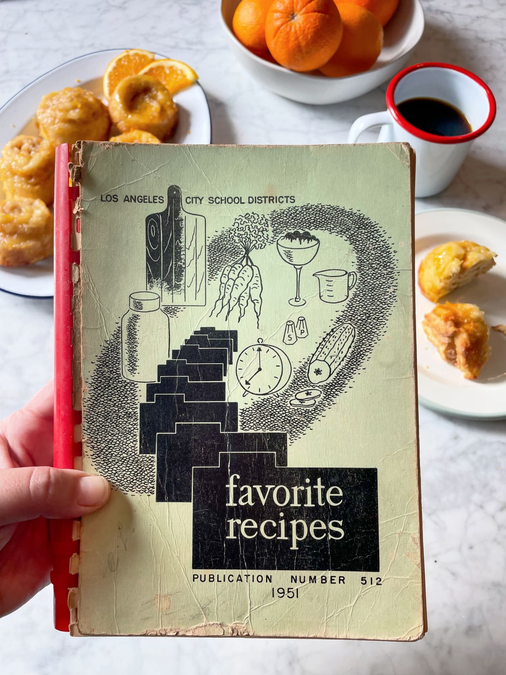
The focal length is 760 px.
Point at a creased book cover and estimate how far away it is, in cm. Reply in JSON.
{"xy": [249, 391], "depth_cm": 38.6}
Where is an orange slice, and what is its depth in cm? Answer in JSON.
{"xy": [171, 74], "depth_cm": 59.0}
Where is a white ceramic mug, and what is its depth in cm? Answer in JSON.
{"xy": [423, 142], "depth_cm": 51.3}
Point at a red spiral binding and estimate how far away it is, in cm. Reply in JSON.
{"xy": [63, 387], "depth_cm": 38.3}
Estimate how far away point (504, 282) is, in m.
0.55
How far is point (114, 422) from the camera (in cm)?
38.5
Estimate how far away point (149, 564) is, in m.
0.38
